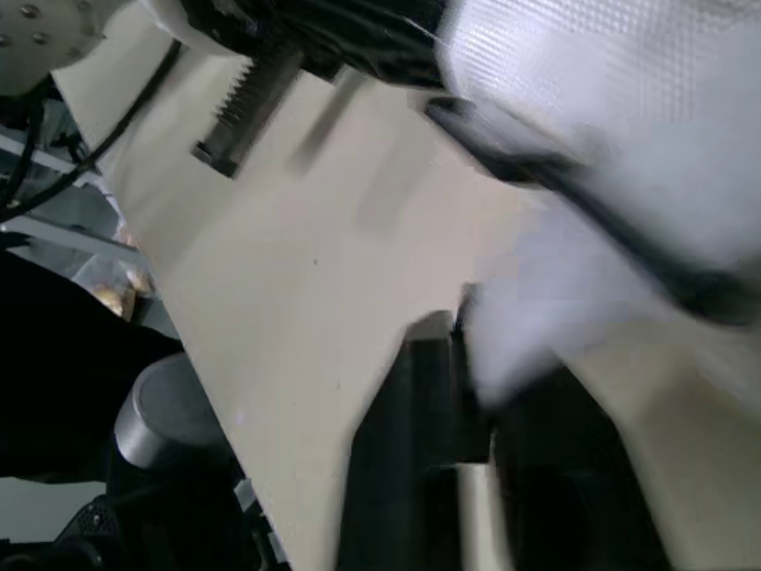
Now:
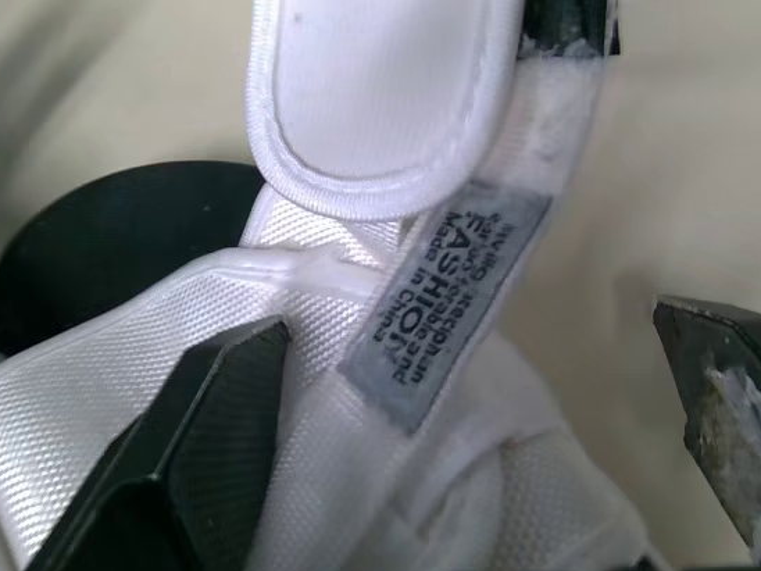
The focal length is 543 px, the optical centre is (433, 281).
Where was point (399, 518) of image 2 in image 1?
out of view
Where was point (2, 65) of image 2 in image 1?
out of view
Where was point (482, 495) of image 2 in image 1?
out of view
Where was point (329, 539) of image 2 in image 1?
out of view
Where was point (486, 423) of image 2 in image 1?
out of view
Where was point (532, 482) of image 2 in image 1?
out of view
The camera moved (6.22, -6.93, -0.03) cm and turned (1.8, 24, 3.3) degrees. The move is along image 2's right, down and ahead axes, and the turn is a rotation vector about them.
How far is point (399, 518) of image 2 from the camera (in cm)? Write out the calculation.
In image 1: out of view, so can't triangulate
Estimated depth ≈ 7.5 cm
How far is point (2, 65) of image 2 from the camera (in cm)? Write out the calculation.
In image 1: out of view, so can't triangulate
Estimated depth ≈ 18.5 cm
